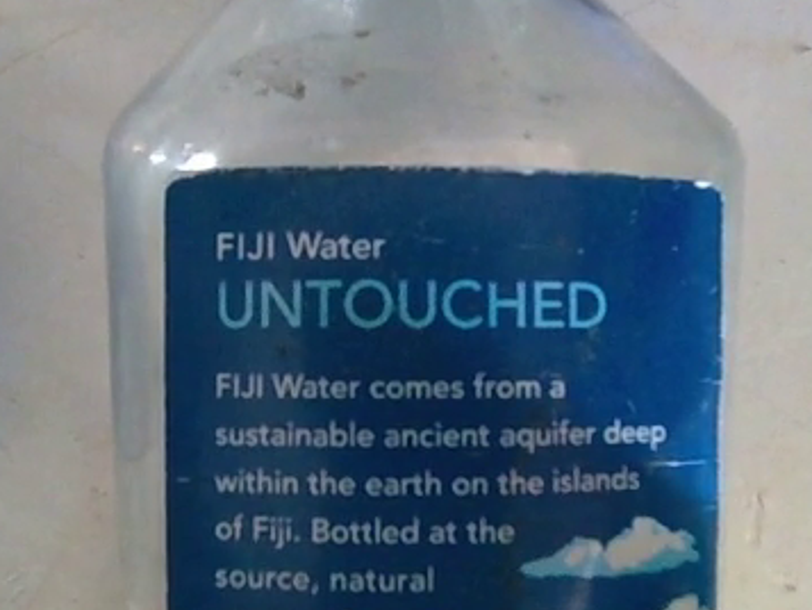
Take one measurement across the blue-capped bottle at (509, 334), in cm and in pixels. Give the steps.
Physical span ≈ 4.6 cm
Edge pixels: (112, 334), (724, 334)
Apparent span = 724 − 112 = 612 px
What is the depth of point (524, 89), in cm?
6.5
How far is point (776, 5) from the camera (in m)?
0.118
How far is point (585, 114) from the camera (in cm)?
6.5
